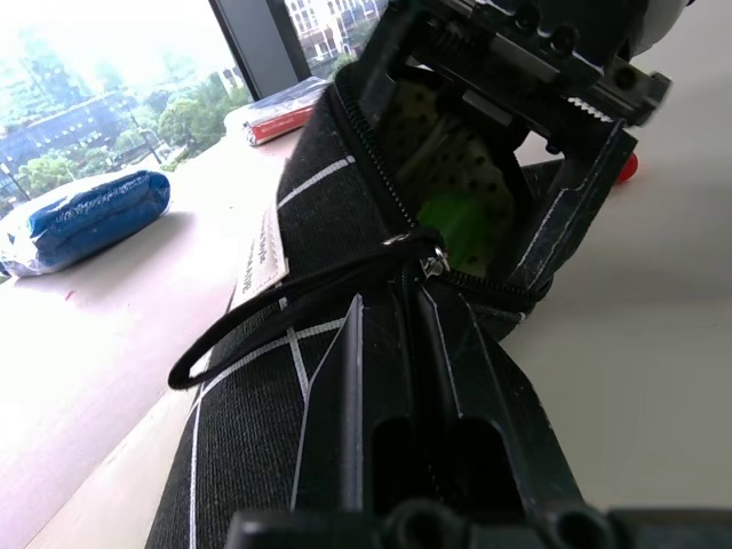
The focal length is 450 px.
(1) Determine whether point [64, 278] is located at a distance greater than 80 cm from the camera. True or false?
Solution: false
(2) When you look at this picture and think about how far things are from the camera, which would you say is nearer, point [32, 247] or point [283, 355]?
Solution: point [283, 355]
(3) What's the depth of point [187, 216] in this frame?
Solution: approximately 41.9 cm
